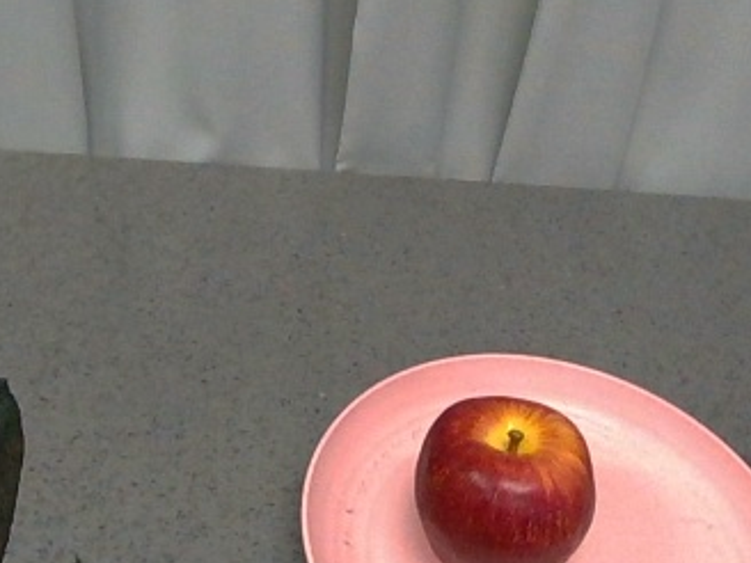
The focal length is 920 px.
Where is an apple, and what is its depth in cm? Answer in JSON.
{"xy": [502, 484], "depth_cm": 37.4}
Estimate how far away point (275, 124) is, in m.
0.71
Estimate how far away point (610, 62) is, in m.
0.67
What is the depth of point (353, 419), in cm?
46.3
